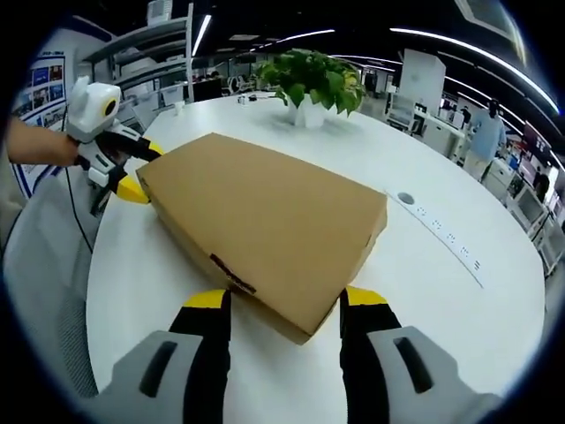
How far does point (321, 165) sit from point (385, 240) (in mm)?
224

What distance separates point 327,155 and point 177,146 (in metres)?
0.462

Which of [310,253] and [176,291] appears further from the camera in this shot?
[176,291]

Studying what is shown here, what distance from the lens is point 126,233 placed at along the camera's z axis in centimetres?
23.4

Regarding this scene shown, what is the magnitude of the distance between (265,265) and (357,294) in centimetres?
5.7

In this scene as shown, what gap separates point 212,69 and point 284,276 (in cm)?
679.4

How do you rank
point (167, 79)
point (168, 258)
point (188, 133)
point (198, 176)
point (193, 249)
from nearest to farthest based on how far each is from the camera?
point (193, 249) → point (198, 176) → point (168, 258) → point (188, 133) → point (167, 79)

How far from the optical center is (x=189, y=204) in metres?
0.145

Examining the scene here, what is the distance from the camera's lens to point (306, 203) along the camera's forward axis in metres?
0.150

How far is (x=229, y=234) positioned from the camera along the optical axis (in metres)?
0.124

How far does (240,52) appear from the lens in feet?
14.628

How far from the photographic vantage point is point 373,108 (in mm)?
4219

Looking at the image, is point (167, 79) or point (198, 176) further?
point (167, 79)

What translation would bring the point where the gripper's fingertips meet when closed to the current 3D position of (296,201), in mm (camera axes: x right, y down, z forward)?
(-1, -61, 23)

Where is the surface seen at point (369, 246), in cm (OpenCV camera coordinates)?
(6.6, 2.8, 13.0)

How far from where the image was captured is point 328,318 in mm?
165

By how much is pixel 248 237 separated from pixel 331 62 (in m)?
0.600

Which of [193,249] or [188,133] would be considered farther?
[188,133]

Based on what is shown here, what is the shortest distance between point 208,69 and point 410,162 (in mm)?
6626

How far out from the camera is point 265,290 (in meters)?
0.095

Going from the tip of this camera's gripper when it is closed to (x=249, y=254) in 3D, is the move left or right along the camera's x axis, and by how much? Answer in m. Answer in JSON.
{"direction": "left", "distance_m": 0.032}

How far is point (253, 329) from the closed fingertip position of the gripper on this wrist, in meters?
0.081

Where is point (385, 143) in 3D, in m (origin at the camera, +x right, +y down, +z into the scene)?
(0.362, -0.232, 0.562)

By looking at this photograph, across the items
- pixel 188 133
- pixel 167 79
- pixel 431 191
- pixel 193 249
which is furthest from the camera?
pixel 167 79

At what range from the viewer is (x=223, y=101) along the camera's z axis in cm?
116.3

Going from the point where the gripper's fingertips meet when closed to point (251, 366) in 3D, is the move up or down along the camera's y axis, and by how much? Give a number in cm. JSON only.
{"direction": "down", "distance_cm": 9.1}

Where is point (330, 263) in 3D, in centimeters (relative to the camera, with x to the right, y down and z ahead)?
(2.9, 3.4, 11.0)
